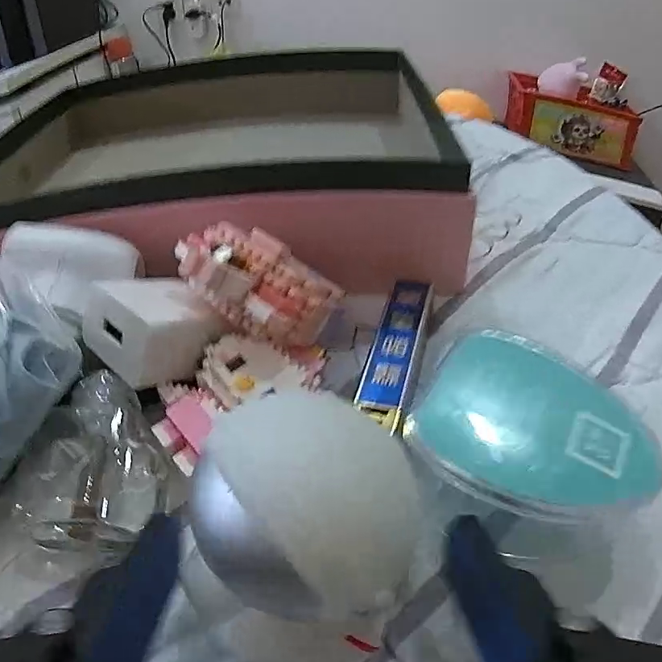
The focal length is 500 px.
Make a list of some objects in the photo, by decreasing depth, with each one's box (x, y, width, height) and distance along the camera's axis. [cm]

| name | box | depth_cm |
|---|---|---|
| red box | [504, 72, 139, 98] | 95.0 |
| blue narrow box | [354, 280, 78, 154] | 15.0 |
| pink block toy | [153, 334, 173, 141] | 14.8 |
| white power adapter | [82, 279, 148, 110] | 14.4 |
| pink block toy | [176, 222, 168, 124] | 14.3 |

